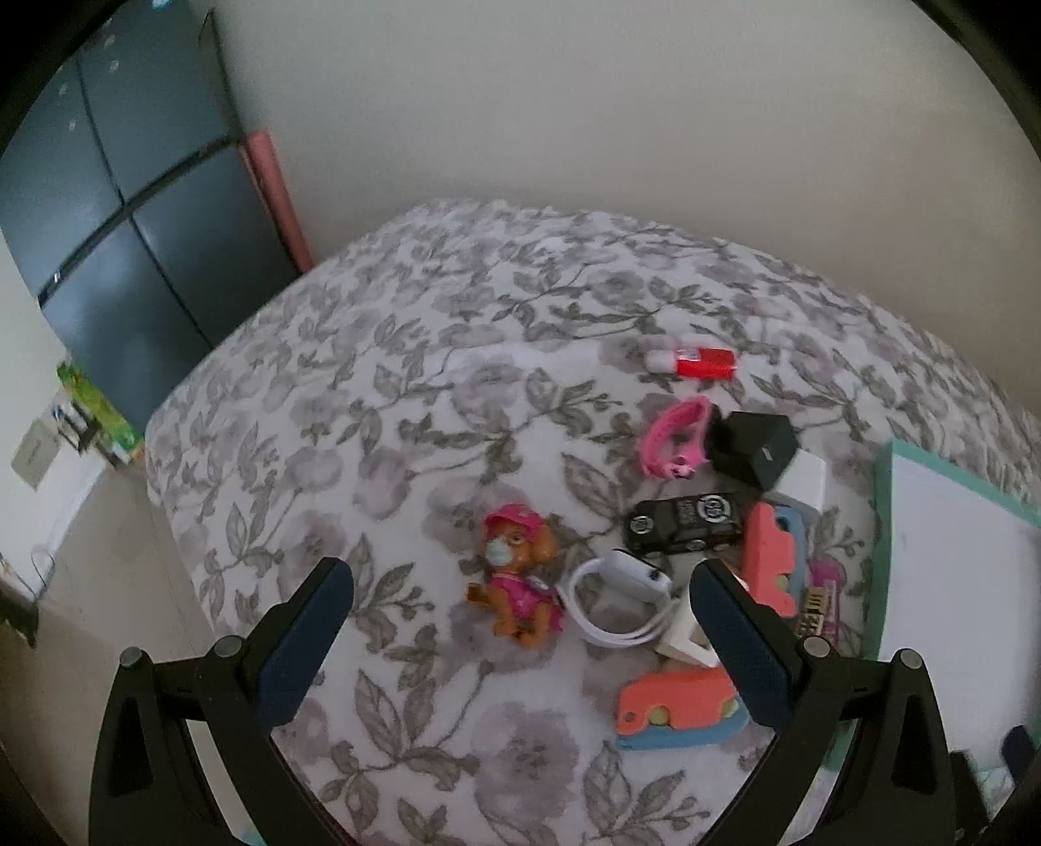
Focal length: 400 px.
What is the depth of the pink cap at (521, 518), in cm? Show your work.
Physical span ≈ 3.0 cm
Endpoints: (489, 513), (543, 523)
Span in the image = sqrt((543 - 489)^2 + (523 - 513)^2) = 55 px
Depth = focal length * physical span / span in the image = 400 * 3.0 / 55 = 21.8 cm
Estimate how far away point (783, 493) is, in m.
0.201
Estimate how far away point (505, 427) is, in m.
0.297
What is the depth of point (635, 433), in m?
0.275
